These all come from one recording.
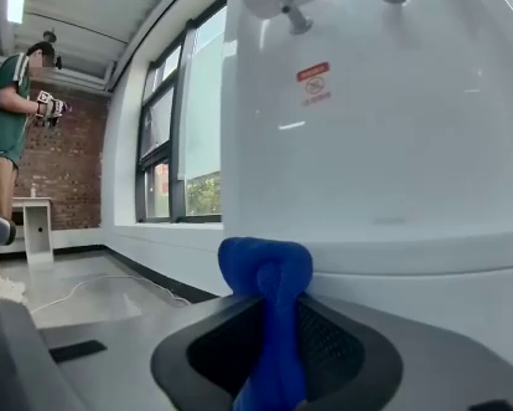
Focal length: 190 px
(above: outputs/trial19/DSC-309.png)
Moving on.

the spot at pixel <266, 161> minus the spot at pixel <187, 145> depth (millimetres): -1391
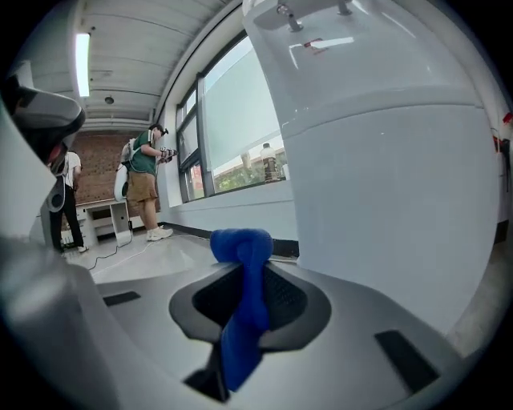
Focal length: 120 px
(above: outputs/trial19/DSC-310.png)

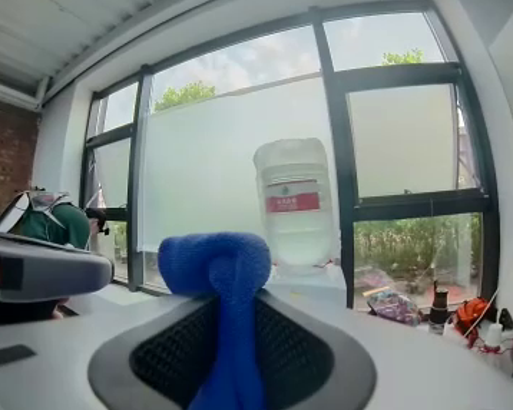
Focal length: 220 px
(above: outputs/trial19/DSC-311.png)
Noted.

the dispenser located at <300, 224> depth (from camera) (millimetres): 701
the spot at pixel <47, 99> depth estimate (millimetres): 2123
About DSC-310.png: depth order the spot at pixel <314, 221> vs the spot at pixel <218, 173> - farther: spot at pixel <218, 173>
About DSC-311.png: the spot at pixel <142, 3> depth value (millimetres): 1330
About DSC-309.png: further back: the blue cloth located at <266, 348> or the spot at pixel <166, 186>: spot at pixel <166, 186>
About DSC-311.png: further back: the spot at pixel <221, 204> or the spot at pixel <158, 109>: spot at pixel <158, 109>
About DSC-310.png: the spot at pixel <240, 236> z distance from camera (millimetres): 105
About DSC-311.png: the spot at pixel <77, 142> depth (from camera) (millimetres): 1999
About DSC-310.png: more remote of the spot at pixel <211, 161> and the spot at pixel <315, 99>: spot at pixel <211, 161>
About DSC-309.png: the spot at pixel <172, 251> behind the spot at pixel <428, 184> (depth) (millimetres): 914
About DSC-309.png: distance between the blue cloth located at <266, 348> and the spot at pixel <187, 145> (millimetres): 1706
